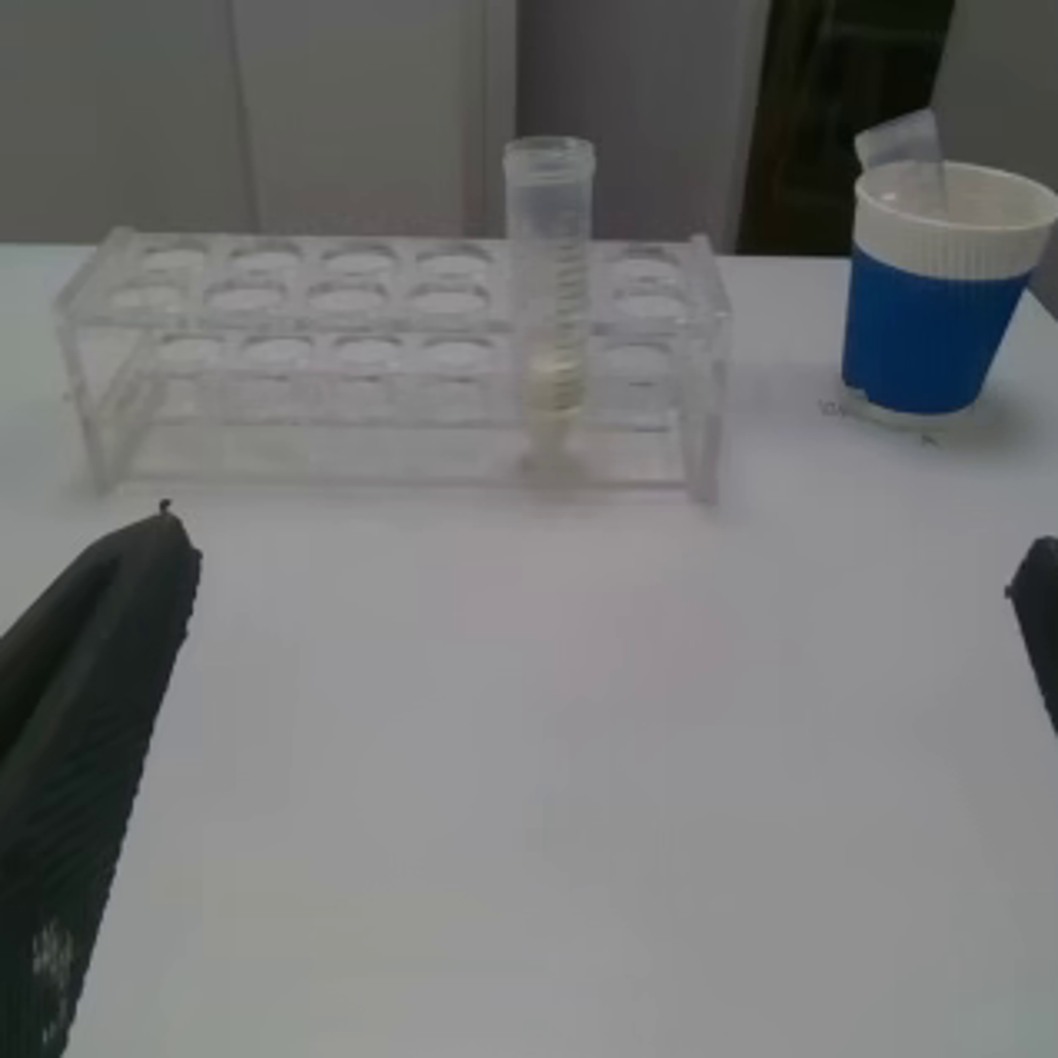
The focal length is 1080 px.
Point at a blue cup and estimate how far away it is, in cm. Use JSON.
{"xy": [946, 297], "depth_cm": 41.5}
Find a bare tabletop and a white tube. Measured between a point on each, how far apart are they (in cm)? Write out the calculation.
Bare tabletop: pixel (590, 667), depth ≈ 34.2 cm
White tube: pixel (550, 284), depth ≈ 37.7 cm
Difference in the image plane ≈ 13.2 cm
Depth difference = 37.7 - 34.2 = 3.5 cm
Total distance = √(difference in the image plane² + depth difference²) = √(13.2² + 3.5²) = 13.7 cm
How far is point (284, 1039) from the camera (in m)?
0.246
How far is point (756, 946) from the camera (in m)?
0.266
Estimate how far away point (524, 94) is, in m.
1.195
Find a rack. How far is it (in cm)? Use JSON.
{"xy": [390, 351], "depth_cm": 39.6}
